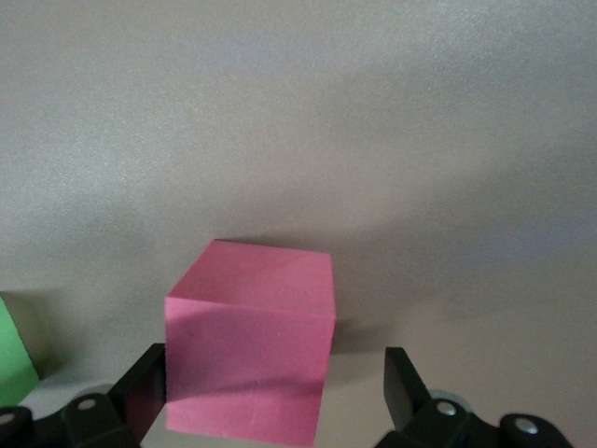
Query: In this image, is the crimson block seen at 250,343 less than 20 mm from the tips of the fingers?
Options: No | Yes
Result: No
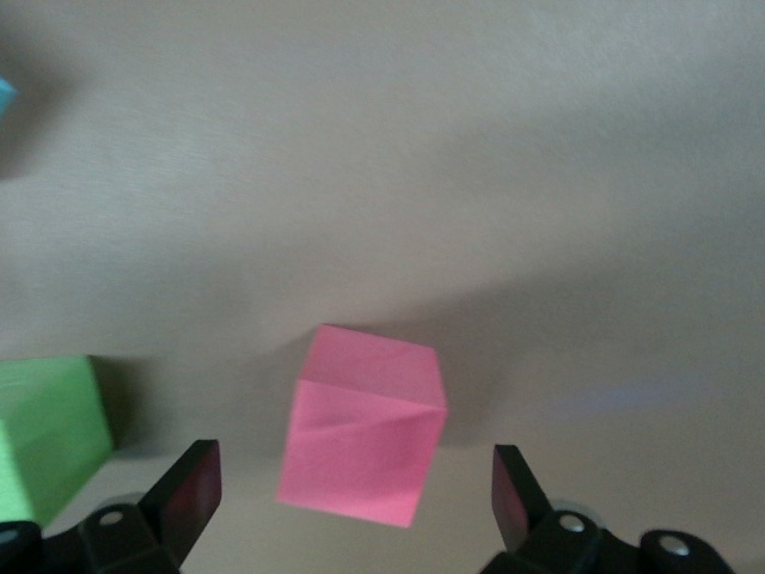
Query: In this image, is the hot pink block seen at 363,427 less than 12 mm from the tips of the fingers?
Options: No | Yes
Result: No
